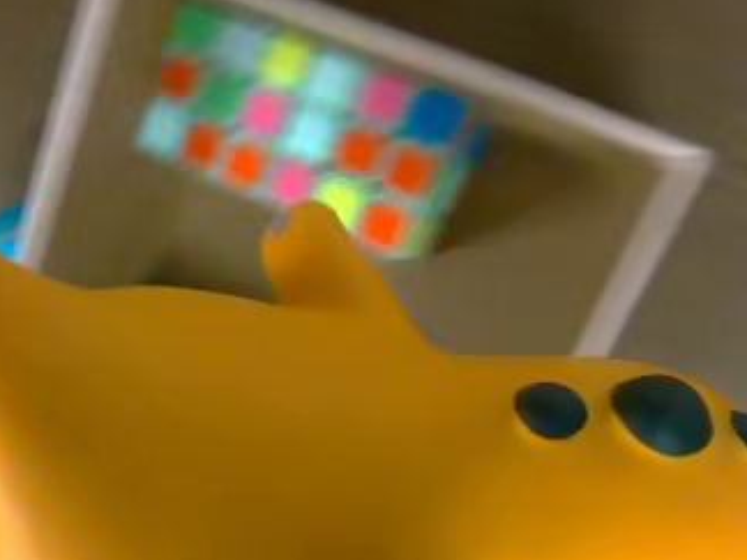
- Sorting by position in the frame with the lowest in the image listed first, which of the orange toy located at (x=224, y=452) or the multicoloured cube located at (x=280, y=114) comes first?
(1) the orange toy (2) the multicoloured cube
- 1
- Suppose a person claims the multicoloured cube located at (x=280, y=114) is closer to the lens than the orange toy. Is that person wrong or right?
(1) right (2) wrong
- 2
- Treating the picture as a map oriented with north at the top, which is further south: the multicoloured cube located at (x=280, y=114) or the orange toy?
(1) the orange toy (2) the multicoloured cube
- 1
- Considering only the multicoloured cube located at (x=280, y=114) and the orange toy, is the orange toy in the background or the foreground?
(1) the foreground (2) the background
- 1
